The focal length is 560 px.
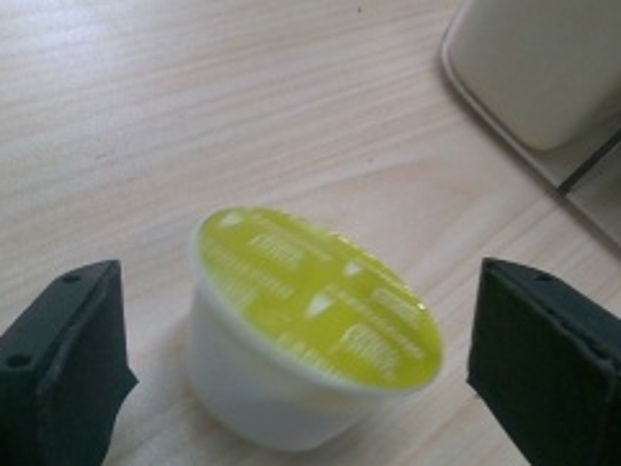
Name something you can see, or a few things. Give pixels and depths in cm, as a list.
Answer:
- capsule (315, 328): 9.5 cm
- box (588, 70): 18.1 cm

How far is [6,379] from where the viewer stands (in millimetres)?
60

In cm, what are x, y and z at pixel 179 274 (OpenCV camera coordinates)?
(-3.4, 1.1, 14.0)

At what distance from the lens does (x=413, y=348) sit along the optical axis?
93 mm

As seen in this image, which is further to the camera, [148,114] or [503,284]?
[148,114]

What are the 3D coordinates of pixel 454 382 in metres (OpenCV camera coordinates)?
(0.037, 0.039, 0.148)

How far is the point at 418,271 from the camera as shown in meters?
0.165

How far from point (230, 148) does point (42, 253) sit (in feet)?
0.212

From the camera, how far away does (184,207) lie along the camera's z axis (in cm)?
15.2

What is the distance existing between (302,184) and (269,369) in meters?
0.085

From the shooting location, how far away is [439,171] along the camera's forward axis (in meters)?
0.192

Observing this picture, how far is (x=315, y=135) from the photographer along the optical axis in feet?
0.606

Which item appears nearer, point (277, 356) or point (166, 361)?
point (277, 356)

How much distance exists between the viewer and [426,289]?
0.162m

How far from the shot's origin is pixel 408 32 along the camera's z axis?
234 mm

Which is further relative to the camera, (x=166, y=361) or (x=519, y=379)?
(x=166, y=361)

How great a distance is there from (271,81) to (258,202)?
53mm

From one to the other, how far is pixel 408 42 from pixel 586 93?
72 millimetres
